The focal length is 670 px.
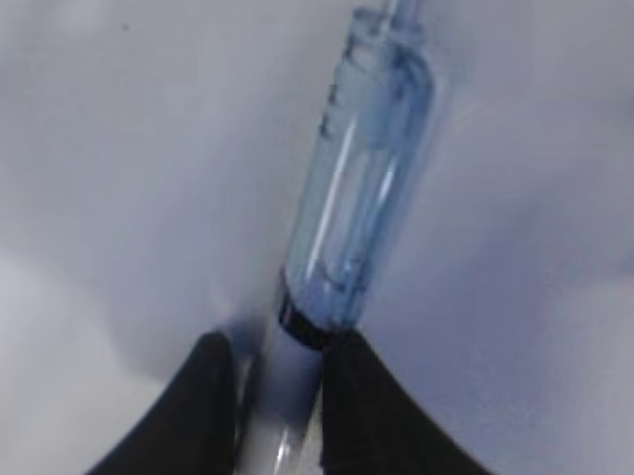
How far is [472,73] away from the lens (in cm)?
10.8

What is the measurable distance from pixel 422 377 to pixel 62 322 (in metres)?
0.066

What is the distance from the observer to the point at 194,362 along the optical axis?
0.338ft

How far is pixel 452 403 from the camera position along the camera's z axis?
0.124 metres

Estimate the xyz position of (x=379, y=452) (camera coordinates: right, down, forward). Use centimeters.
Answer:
(0.7, 2.5, 8.1)

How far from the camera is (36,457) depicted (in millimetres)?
130

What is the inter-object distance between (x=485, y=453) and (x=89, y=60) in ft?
0.323

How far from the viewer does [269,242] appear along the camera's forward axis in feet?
0.381

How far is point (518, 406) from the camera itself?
0.405 feet

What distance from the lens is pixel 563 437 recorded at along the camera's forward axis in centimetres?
12.5

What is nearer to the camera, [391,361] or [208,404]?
[208,404]

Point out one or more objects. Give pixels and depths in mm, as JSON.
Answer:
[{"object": "pen", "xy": [354, 212], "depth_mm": 105}]

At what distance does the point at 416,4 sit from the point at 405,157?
0.024 meters

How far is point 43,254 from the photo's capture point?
0.388 feet

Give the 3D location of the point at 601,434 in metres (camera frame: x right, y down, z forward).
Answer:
(0.050, 0.035, 0.125)

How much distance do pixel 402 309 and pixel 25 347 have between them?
0.070 meters
